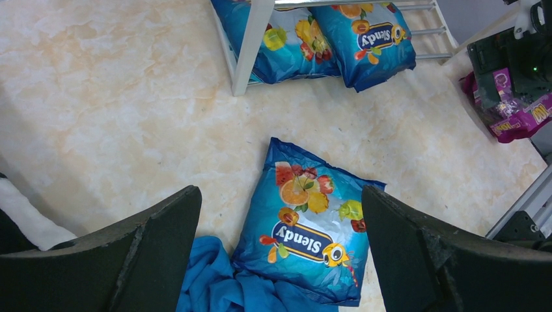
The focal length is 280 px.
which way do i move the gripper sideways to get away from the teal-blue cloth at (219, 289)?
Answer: right
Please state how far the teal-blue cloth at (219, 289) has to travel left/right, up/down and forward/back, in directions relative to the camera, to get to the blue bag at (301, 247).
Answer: 9.7 centimetres right, then 3.6 centimetres up, then 3.9 centimetres forward
